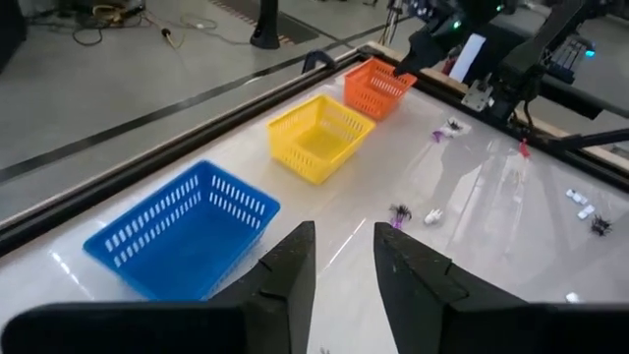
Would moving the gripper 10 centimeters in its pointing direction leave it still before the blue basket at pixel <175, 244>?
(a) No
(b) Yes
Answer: (b) Yes
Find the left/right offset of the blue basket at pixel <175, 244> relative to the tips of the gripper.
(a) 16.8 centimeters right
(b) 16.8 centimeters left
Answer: (b) 16.8 centimeters left
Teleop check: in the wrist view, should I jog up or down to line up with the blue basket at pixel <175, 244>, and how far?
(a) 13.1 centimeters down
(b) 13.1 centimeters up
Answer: (a) 13.1 centimeters down
